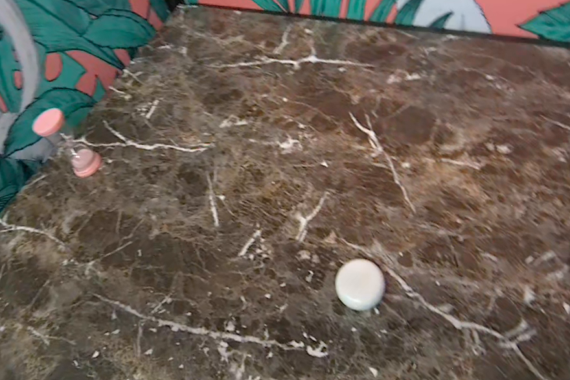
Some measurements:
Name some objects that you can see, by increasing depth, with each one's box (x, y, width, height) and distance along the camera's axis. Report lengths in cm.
- white round object: [335, 259, 50, 52], 44.2 cm
- pink round object: [32, 108, 33, 29], 61.6 cm
- pink round object: [72, 148, 30, 30], 67.8 cm

